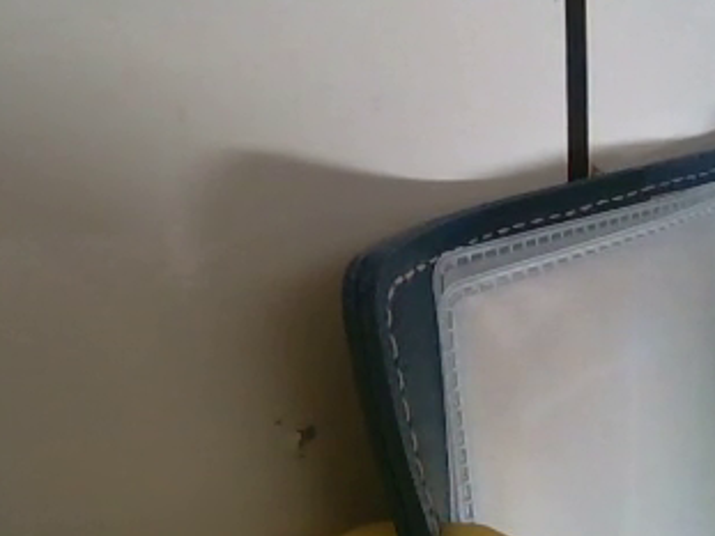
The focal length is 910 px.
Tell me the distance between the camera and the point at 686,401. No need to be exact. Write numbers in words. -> five inches
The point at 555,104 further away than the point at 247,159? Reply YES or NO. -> YES
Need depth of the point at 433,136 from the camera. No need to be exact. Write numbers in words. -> four inches
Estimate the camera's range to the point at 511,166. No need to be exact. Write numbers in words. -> four inches
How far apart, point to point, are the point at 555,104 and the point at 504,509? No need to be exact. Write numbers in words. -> two inches
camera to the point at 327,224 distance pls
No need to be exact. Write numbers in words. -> four inches
